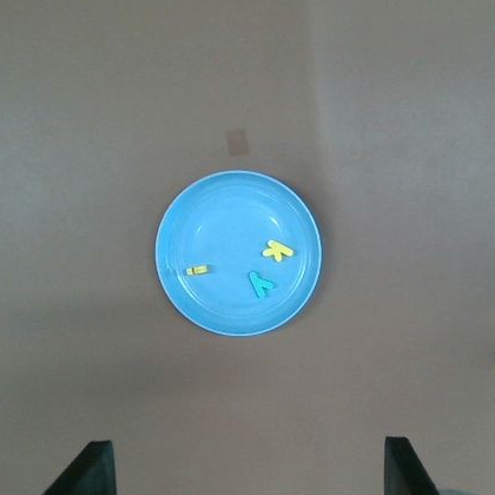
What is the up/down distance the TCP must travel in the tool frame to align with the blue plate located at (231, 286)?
1.2 centimeters up
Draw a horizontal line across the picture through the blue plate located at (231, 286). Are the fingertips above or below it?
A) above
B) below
B) below
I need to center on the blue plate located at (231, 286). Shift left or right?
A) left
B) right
A) left
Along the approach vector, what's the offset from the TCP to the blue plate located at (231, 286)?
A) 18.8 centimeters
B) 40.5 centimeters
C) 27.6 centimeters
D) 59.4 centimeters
B) 40.5 centimeters
